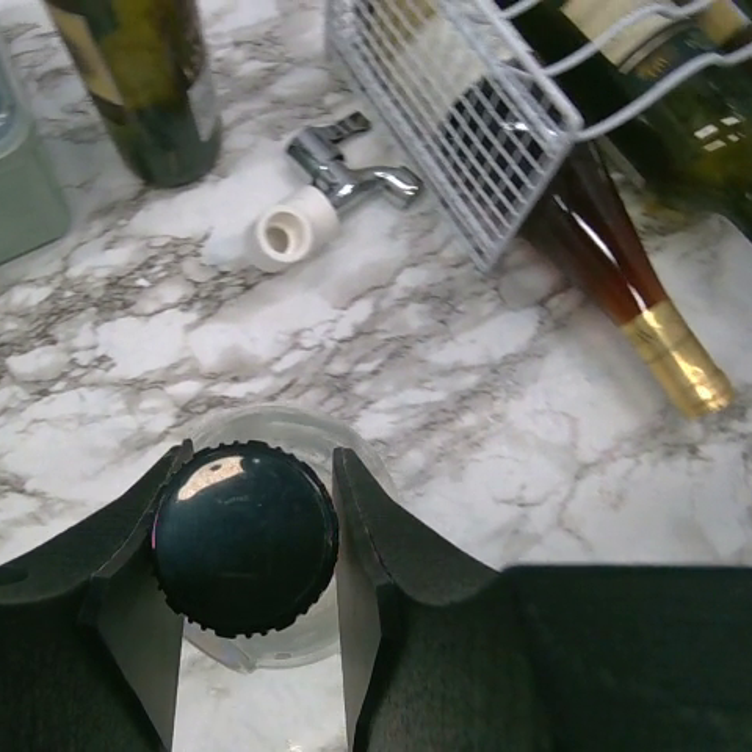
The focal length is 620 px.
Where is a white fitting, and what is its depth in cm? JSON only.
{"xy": [298, 226], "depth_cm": 35.5}
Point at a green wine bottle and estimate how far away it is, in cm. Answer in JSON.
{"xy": [702, 148], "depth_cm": 34.1}
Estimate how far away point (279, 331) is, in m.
0.388
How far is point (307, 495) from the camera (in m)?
0.091
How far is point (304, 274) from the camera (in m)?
0.398
